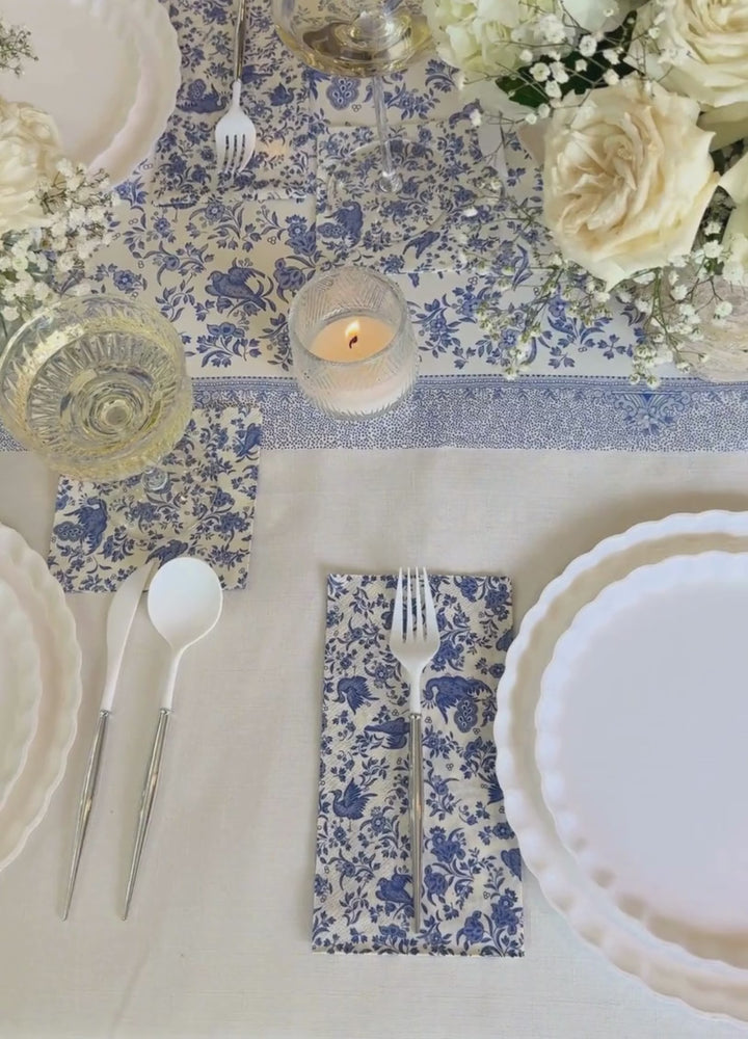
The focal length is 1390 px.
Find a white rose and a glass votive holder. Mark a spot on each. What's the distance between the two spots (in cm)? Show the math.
White rose: pixel (626, 179), depth ≈ 56.8 cm
Glass votive holder: pixel (352, 343), depth ≈ 73.9 cm
Difference in the image plane ≈ 12.4 cm
Depth difference = 73.9 − 56.8 = 17.1 cm
Total distance = √(difference in the image plane² + depth difference²) = √(12.4² + 17.1²) = 21.1 cm
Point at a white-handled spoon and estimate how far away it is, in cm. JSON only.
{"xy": [179, 628], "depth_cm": 69.8}
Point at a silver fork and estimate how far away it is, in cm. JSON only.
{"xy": [415, 664], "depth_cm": 67.7}
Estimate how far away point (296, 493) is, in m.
0.734
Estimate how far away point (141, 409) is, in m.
0.730
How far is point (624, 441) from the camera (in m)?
0.727
